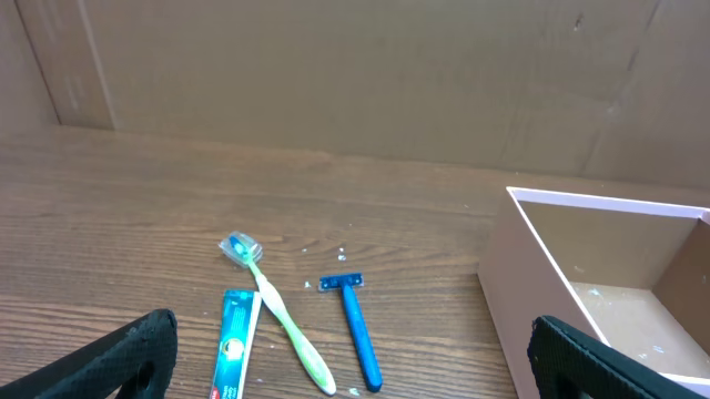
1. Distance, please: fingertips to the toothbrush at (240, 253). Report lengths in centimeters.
Around 27.4 cm to the toothbrush at (240, 253).
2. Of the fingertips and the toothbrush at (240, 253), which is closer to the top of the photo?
The toothbrush at (240, 253) is closer to the top edge than the fingertips.
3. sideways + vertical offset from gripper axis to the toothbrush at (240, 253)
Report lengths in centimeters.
It's 11.2 cm to the left and 12.5 cm down.
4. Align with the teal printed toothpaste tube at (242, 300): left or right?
The teal printed toothpaste tube at (242, 300)? left.
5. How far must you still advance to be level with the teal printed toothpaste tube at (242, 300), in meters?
Roughly 0.164 m.
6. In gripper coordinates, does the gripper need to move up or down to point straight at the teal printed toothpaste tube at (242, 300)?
Shift down.
